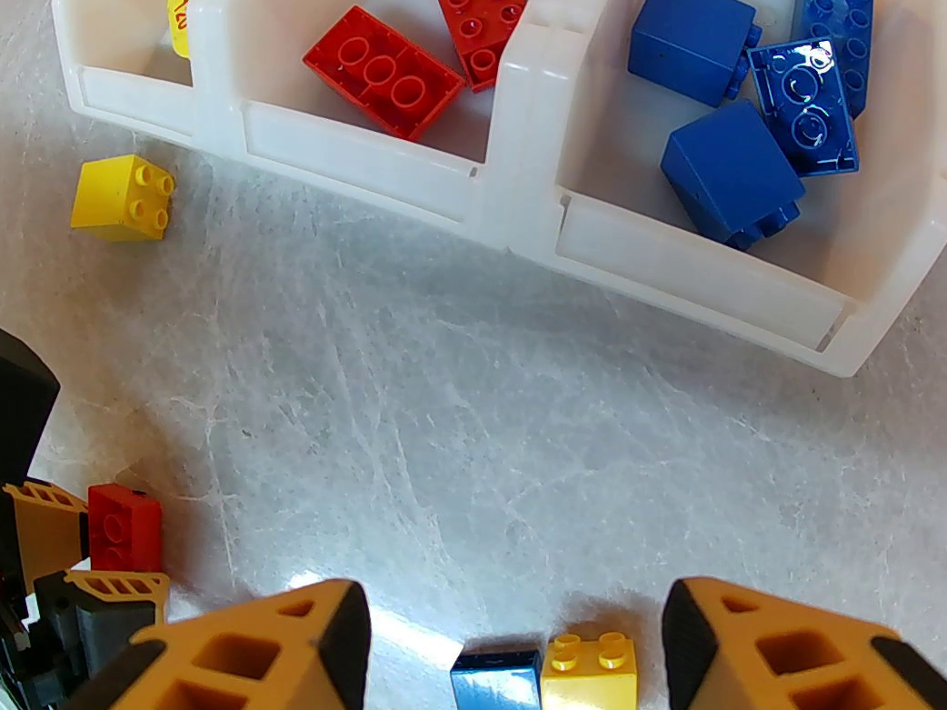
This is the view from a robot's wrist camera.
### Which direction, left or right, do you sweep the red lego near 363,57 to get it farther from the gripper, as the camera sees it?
left

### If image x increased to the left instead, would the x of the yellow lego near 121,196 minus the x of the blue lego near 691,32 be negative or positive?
positive

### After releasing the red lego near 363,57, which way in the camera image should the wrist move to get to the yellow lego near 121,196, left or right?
left

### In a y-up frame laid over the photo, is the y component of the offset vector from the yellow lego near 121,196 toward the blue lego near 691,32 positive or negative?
positive

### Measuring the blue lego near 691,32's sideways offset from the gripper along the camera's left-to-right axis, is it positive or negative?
positive

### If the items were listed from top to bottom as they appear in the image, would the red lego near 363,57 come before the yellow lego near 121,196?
yes

